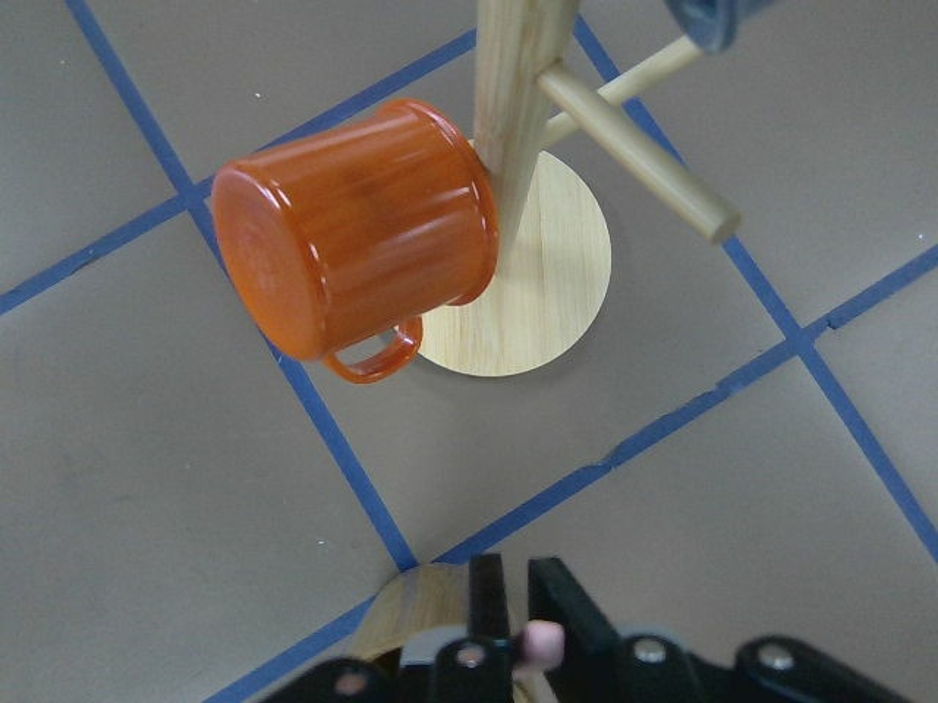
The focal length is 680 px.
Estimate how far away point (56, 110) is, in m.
0.381
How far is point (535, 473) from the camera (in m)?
0.357
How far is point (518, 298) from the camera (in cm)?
35.7
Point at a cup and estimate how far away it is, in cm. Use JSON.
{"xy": [356, 227], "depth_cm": 20.0}
